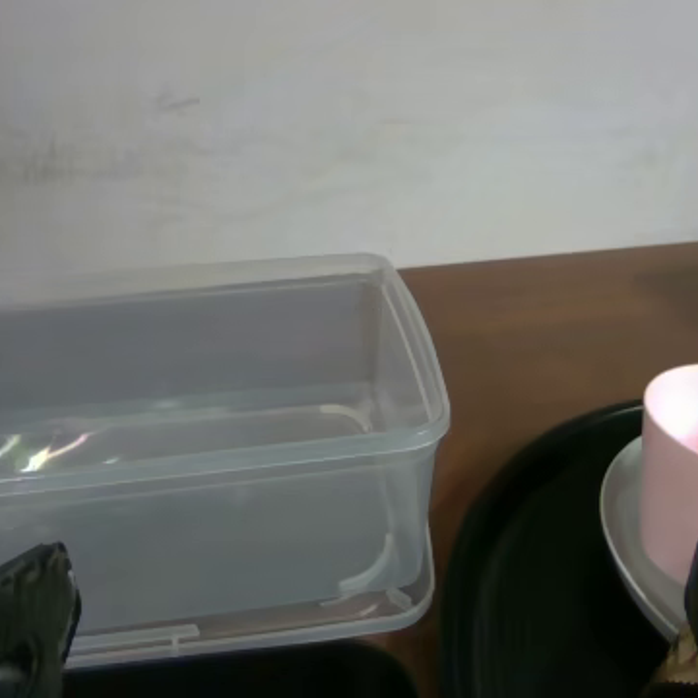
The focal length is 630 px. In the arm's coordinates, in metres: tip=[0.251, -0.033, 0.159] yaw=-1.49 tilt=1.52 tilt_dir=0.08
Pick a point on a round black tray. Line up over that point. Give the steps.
Round black tray: at (547, 631)
Going straight down, the gripper lands: below the picture
Offset right in the picture: about 0.068 m
Offset up in the picture: about 0.114 m
Picture right, in the arm's axes = (cos(yaw), sin(yaw)) = (cos(-1.49), sin(-1.49)) = (0.081, -0.997)
Picture up, in the arm's axes = (-sin(yaw), cos(yaw)) = (0.997, 0.081)
Move = offset right * picture right + offset up * picture up = 0.068 * (0.081, -0.997) + 0.114 * (0.997, 0.081) = (0.119, -0.059) m
New position = tip + move = (0.251, -0.033) + (0.119, -0.059) = (0.370, -0.092) m
Length of the move = sqrt(0.119^2 + (-0.059)^2) = 0.133 m
Lined up already (within 0.02 m)? 0.133 >= 0.02, so no
